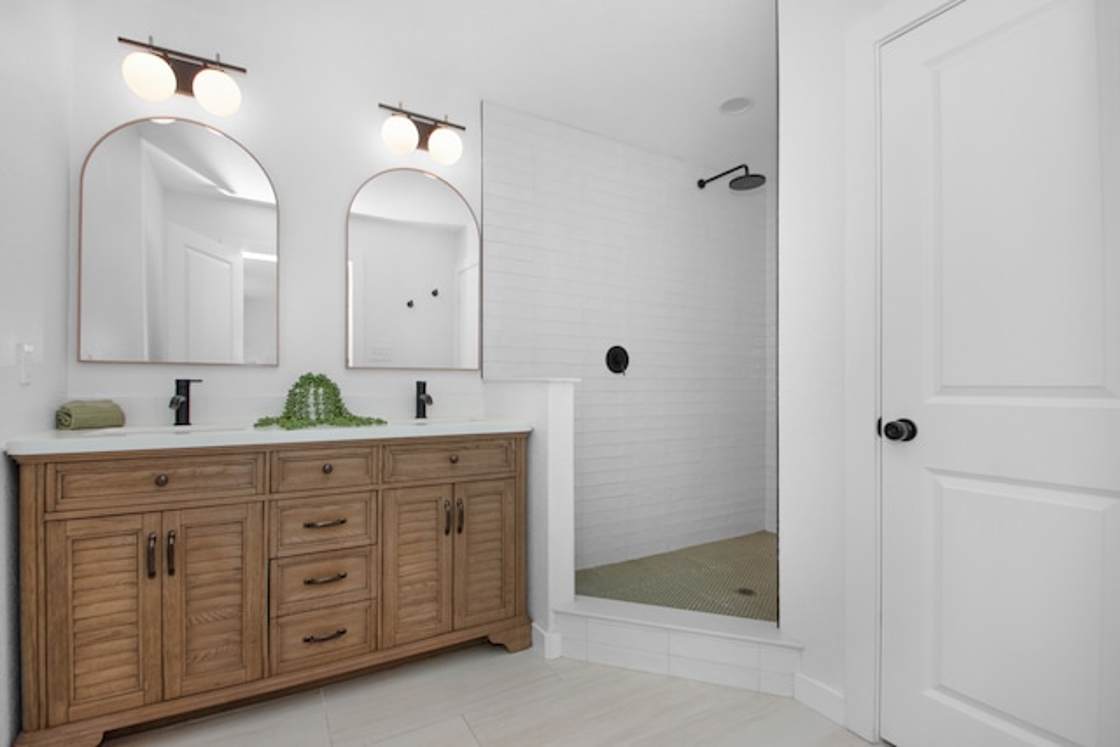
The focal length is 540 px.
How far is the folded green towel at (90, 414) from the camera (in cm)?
195.8
